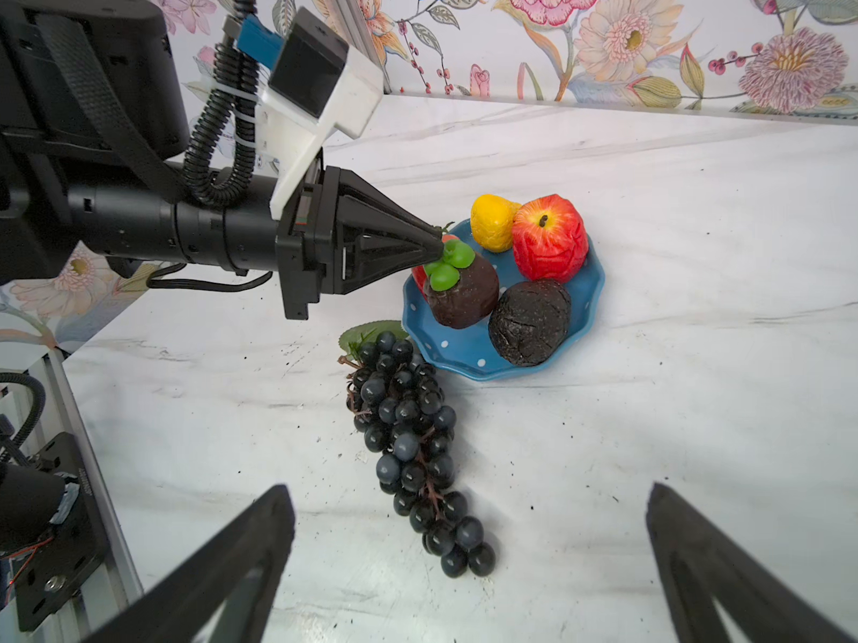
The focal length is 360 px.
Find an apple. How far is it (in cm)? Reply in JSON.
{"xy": [550, 237], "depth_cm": 30.1}
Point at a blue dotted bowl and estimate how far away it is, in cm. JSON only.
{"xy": [460, 351], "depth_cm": 33.5}
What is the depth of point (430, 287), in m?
0.278
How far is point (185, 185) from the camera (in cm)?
19.0
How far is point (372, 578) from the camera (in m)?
0.258
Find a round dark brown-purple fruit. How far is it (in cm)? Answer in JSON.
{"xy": [529, 324], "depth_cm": 26.9}
